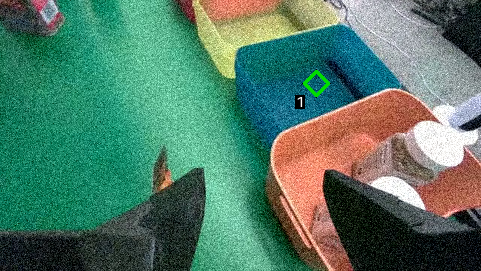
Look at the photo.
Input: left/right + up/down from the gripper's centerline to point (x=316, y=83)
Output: Shift 98mm to the right and 2mm up.
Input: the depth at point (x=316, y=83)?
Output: It's roughly 372mm from the lens.
